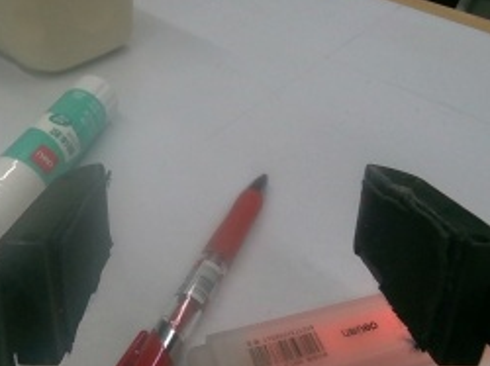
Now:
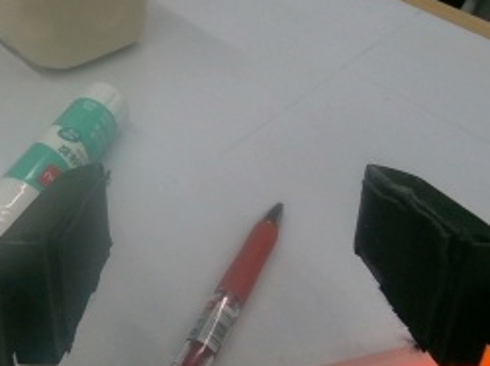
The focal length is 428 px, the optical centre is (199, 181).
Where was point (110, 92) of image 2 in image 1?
[99, 83]
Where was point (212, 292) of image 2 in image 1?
[199, 254]
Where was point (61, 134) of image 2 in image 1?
[52, 119]
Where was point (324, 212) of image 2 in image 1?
[308, 182]
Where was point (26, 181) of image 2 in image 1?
[19, 158]
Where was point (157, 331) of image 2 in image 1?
[148, 292]
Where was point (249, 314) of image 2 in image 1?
[236, 273]
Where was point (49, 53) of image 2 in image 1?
[42, 55]
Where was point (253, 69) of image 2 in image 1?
[237, 63]
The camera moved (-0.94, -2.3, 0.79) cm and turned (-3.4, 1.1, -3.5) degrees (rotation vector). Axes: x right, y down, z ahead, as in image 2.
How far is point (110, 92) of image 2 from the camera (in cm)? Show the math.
Match in image 1: (99, 83)
Lens distortion: small
With the camera's turn undone = (99, 83) rotated by (3.4, -1.1, 3.5) degrees = (96, 49)
Disparity in y = 49 - 92 = -43 px
Pixels from centre = 49 - 181 = -132 px
Depth = (focal length * move down - pixels from centre * move ahead) / disparity = (428 * (-2.3) - (-132) * 0.79) / (-43) = (-984.4 - (-104.28)) / (-43) = -880.12 / (-43) = 20.5 cm
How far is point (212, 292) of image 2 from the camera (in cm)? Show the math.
Match in image 1: (199, 254)
Lens distortion: small
With the camera's turn undone = (199, 254) rotated by (3.4, -1.1, 3.5) degrees = (187, 228)
Disparity in y = 228 - 292 = -64 px
Pixels from centre = 228 - 181 = 47 px
Depth = (focal length * move down - pixels from centre * move ahead) / disparity = (428 * (-2.3) - 47 * 0.79) / (-64) = (-984.4 - 37.13) / (-64) = -1021.53 / (-64) = 16.0 cm
